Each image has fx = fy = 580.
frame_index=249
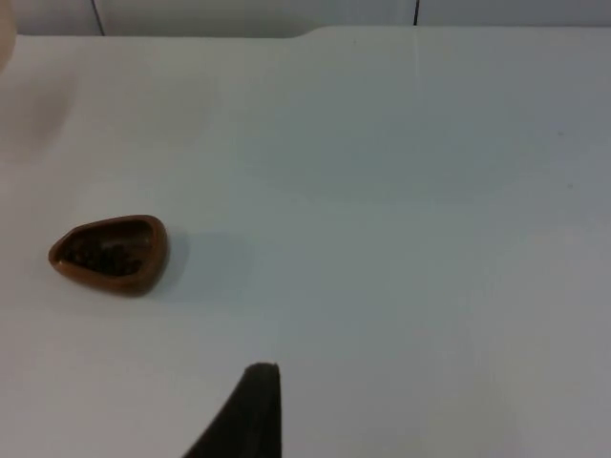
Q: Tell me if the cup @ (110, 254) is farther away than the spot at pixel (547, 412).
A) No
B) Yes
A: B
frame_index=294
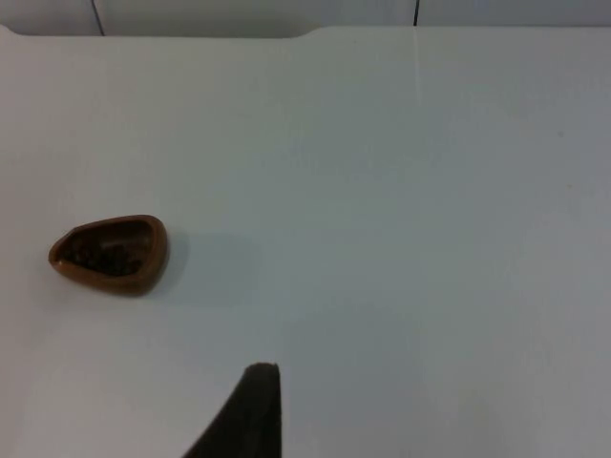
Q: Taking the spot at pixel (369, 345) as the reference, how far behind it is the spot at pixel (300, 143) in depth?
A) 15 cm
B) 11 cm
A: A
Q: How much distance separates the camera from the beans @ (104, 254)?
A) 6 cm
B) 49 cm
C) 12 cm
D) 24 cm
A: B
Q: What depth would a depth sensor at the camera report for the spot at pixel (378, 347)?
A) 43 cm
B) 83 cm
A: A
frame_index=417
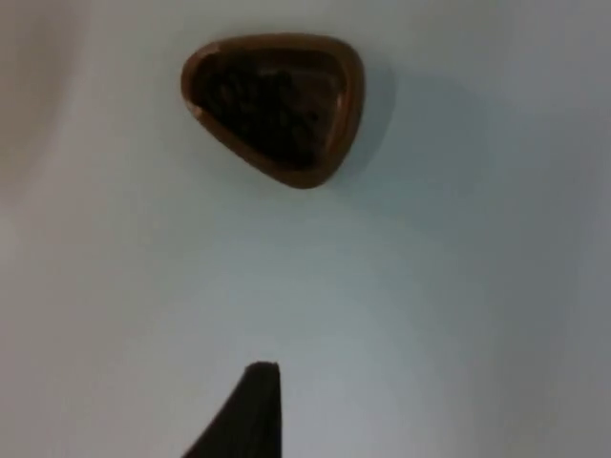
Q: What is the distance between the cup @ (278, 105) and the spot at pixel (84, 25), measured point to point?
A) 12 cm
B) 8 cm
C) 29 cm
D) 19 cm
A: A
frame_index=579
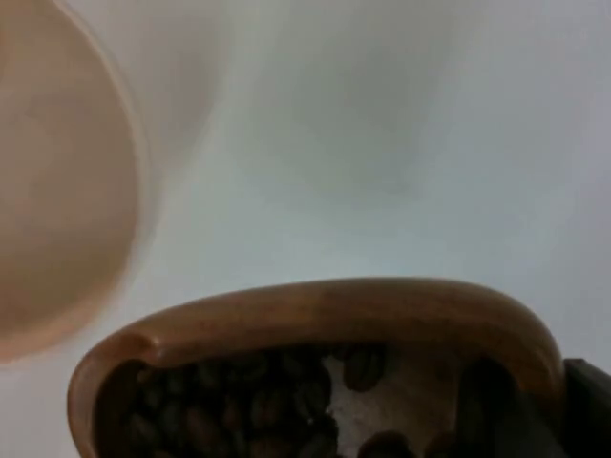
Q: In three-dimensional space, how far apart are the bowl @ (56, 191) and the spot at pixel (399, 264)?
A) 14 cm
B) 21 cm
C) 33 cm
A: B
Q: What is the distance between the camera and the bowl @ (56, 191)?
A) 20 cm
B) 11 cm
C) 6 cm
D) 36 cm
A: D
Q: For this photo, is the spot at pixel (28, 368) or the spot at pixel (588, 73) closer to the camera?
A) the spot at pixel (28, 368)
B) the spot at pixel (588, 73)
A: B
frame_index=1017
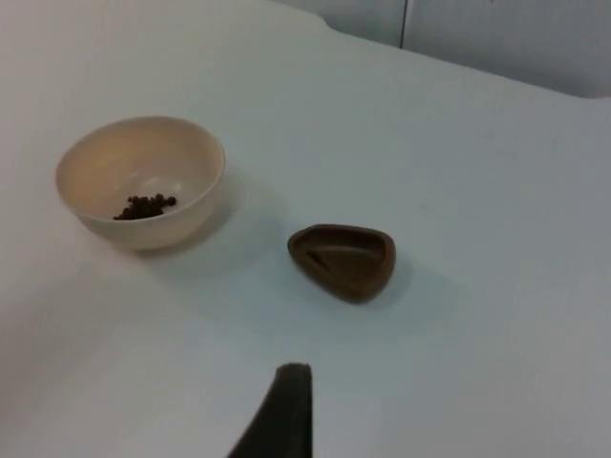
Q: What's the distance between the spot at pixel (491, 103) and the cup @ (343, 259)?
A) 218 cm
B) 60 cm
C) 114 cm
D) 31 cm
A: D
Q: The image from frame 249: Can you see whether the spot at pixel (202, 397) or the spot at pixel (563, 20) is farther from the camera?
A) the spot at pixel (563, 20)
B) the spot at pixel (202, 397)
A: A
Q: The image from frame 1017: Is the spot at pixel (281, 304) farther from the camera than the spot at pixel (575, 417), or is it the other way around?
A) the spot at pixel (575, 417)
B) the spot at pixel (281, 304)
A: B
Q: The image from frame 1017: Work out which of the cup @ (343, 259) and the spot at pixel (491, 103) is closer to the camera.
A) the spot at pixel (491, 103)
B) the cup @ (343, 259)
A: B
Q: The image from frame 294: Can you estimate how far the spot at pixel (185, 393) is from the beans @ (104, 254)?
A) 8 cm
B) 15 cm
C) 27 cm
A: B
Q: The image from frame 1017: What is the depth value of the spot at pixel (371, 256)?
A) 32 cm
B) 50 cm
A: B
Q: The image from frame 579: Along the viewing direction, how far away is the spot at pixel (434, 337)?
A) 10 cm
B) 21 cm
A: A
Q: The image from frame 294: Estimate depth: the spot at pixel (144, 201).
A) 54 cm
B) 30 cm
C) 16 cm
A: A
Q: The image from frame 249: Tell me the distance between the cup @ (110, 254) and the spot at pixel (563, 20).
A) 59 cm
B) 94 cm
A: A
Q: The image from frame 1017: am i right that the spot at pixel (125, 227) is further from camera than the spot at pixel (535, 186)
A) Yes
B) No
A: B
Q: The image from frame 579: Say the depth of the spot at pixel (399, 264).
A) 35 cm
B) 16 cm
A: A
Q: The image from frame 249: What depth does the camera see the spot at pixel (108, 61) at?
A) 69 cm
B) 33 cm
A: A
